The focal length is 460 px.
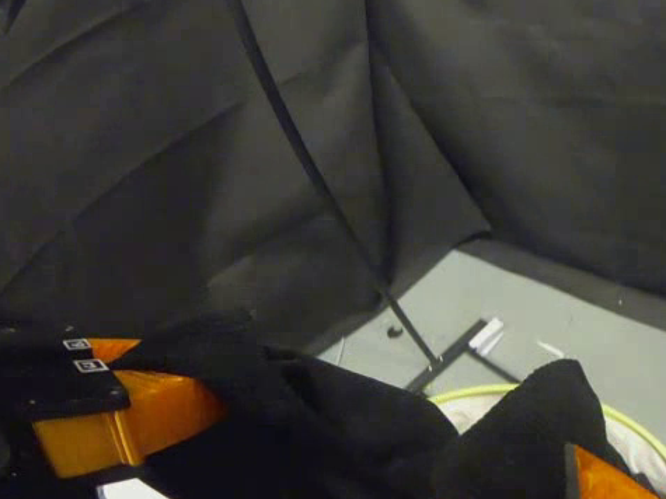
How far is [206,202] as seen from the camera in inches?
35.90

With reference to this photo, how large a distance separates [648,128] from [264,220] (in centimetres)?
77.7

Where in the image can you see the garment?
(527, 443)

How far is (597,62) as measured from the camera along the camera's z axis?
0.595m

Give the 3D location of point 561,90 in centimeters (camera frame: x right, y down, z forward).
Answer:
(37.6, -33.1, 67.7)

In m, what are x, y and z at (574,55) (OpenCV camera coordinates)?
(0.369, -0.388, 0.620)

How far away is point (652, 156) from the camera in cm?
61.3

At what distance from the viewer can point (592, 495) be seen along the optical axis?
0.292 ft

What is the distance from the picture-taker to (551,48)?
0.644 metres

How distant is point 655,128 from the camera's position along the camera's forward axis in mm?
581

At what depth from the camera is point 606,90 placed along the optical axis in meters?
0.612

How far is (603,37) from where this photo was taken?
56.1cm
